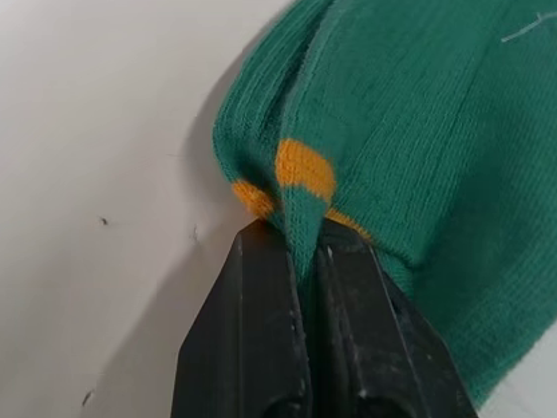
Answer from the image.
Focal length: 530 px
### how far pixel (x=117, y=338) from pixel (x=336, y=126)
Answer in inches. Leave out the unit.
2.3

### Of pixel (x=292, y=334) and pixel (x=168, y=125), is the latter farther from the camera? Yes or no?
Yes

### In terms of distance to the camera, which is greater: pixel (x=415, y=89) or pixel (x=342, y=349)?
pixel (x=415, y=89)

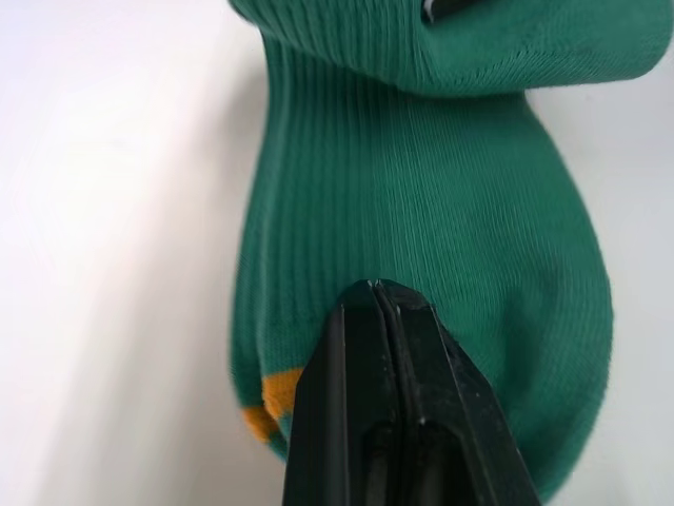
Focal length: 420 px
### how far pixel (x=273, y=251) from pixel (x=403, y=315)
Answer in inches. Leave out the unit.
1.5

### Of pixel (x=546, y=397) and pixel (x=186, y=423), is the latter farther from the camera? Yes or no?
Yes

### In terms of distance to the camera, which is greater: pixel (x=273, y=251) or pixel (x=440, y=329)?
pixel (x=273, y=251)

